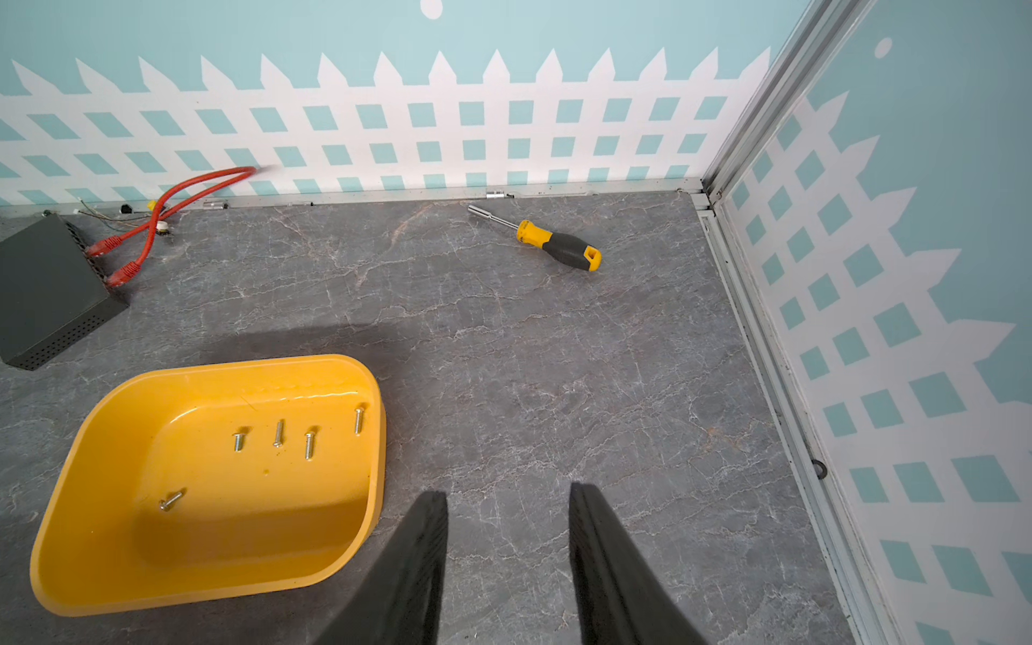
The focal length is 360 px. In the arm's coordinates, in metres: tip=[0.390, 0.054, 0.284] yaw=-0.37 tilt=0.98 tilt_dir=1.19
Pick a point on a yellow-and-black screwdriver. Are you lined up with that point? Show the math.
Yellow-and-black screwdriver: pixel (560, 245)
Spot straight below the gripper: (502, 529)
Gap right in the picture: about 0.065 m
Gap up in the picture: about 0.285 m
Picture right, in the arm's axes = (cos(yaw), sin(yaw)) = (cos(-0.37), sin(-0.37)) = (0.932, -0.362)
Picture up, in the arm's axes = (-sin(yaw), cos(yaw)) = (0.362, 0.932)
Move = gap right * picture right + gap up * picture up = 0.065 * (0.932, -0.362) + 0.285 * (0.362, 0.932) = (0.164, 0.242) m
Target = tip + move = (0.390, 0.054) + (0.164, 0.242) = (0.554, 0.296) m
Distance to move = sqrt(0.164^2 + 0.242^2) = 0.292 m
Lined up (within 0.02 m)? 0.292 >= 0.02, so no
